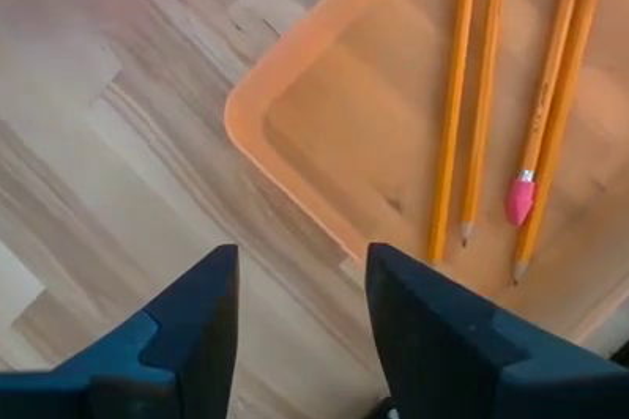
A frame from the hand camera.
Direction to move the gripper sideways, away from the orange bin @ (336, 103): left.
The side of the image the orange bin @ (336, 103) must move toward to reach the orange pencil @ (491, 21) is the right.
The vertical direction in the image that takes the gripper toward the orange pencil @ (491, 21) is up.
